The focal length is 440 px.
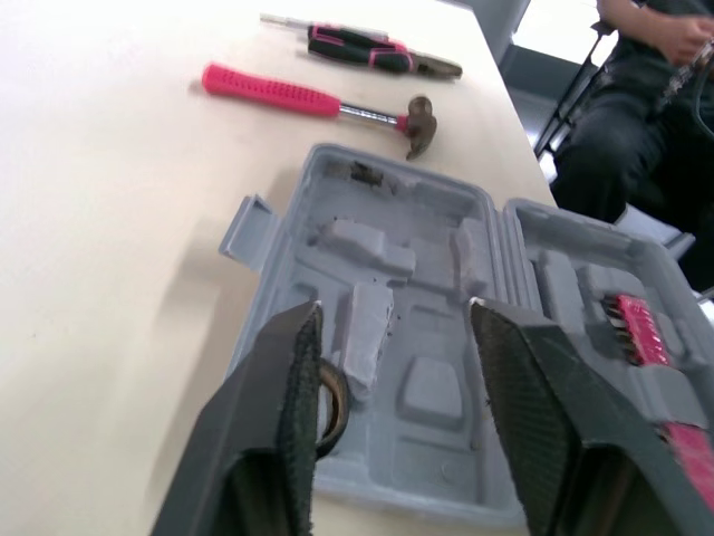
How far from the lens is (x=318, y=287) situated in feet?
0.672

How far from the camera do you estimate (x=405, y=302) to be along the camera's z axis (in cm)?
21.6

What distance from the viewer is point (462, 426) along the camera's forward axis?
176mm

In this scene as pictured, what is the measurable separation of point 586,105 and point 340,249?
0.940 m

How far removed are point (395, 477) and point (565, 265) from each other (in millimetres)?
158

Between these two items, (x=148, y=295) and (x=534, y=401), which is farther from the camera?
(x=148, y=295)

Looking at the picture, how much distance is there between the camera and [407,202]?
0.880 ft

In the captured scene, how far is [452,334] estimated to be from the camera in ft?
0.692

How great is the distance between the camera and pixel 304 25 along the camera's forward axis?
1.371 ft

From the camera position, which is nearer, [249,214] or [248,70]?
[249,214]

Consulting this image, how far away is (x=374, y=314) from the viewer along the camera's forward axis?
18.7 centimetres

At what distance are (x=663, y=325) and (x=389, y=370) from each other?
165 mm

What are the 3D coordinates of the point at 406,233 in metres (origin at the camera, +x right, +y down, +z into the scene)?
(0.026, -0.020, 0.249)

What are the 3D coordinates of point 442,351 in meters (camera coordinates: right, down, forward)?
(0.037, 0.038, 0.202)

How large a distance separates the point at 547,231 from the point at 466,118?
5.89 inches

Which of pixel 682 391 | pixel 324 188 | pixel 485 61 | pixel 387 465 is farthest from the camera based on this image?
pixel 485 61

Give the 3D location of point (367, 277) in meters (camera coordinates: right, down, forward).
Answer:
(0.003, 0.004, 0.215)

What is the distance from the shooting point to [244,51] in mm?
361

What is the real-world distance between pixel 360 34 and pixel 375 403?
0.373m

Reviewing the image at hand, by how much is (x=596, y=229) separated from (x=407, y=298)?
147 millimetres

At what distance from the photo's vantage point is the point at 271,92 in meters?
0.316

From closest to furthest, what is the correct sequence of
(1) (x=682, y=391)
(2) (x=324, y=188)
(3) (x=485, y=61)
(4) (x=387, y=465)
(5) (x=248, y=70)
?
1. (4) (x=387, y=465)
2. (1) (x=682, y=391)
3. (2) (x=324, y=188)
4. (5) (x=248, y=70)
5. (3) (x=485, y=61)
